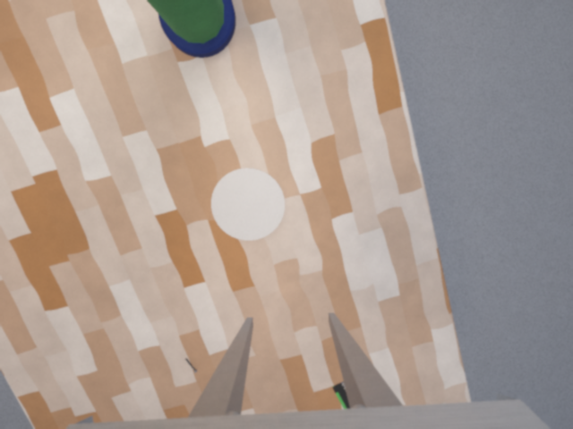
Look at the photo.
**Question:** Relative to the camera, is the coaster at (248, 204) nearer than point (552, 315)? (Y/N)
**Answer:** Y

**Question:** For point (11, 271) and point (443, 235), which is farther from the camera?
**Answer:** point (443, 235)

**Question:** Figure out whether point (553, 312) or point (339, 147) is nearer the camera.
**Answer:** point (339, 147)

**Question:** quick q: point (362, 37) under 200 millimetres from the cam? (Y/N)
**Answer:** N

